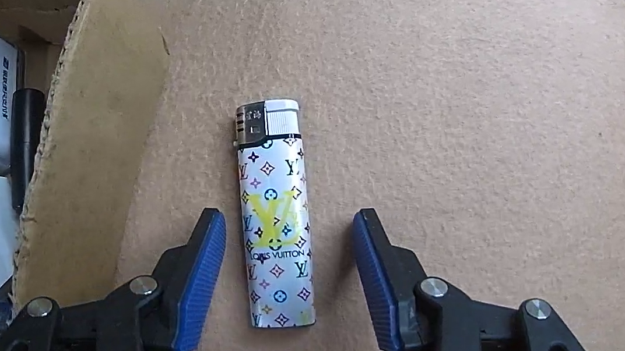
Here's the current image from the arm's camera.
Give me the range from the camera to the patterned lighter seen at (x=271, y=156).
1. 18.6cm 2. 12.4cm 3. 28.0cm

2

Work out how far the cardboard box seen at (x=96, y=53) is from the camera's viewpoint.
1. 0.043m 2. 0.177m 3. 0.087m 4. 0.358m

3

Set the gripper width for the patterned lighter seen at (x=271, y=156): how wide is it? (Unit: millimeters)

22mm

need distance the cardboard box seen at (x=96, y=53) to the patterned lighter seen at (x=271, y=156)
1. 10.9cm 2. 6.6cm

2

